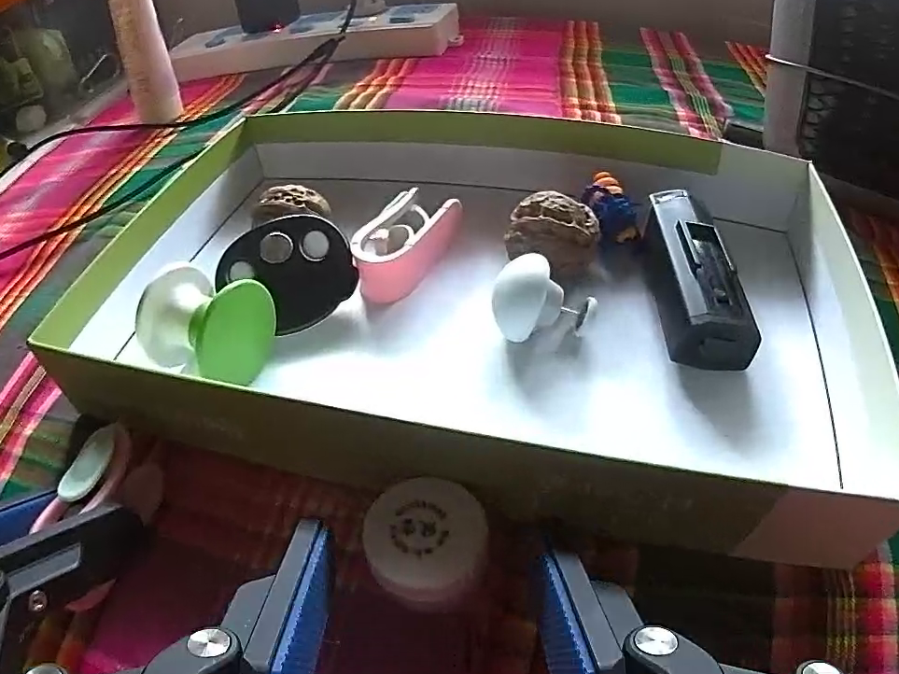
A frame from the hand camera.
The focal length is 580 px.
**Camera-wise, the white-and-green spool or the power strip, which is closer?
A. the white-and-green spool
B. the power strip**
A. the white-and-green spool

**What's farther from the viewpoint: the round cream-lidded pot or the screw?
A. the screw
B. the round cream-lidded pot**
A. the screw

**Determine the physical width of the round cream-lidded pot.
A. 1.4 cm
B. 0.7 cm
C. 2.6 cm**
C. 2.6 cm

